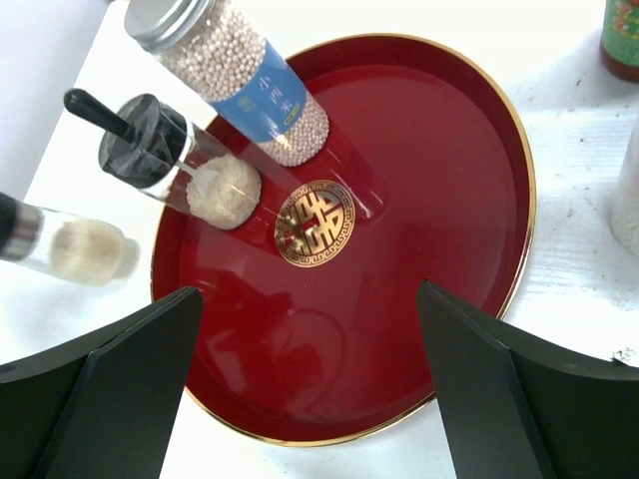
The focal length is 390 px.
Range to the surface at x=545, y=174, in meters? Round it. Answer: 0.23 meters
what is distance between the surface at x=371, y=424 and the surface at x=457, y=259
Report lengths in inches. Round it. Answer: 4 inches
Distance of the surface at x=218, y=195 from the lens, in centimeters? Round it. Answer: 30 centimeters
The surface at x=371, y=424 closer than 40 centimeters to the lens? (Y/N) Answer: Y
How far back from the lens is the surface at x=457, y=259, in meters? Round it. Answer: 0.24 meters
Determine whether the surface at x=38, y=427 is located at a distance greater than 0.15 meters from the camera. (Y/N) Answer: N
